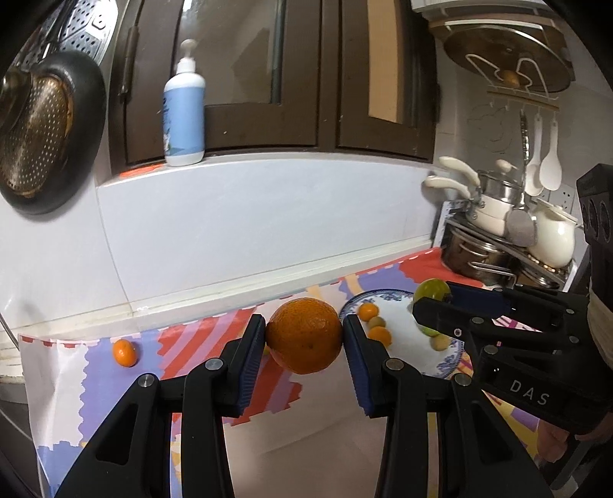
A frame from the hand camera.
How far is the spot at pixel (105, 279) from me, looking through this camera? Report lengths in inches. 10.2 inches
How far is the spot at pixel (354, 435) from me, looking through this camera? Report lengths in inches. 8.1 inches
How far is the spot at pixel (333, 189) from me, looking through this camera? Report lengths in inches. 15.1 inches
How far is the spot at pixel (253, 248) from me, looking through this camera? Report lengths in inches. 14.4 inches
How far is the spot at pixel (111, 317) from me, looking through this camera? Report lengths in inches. 11.0 inches
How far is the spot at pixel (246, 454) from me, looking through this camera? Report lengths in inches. 7.2 inches
